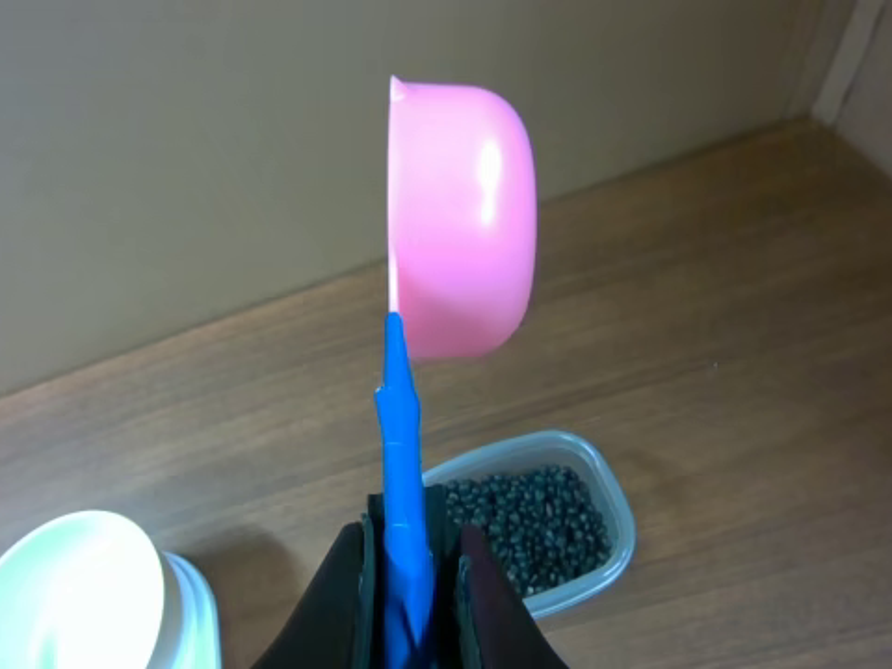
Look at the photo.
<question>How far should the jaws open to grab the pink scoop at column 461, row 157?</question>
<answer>3.4 centimeters</answer>
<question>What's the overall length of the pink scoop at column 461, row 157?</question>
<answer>6.6 centimeters</answer>
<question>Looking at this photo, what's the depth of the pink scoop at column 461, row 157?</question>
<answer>13.6 centimeters</answer>
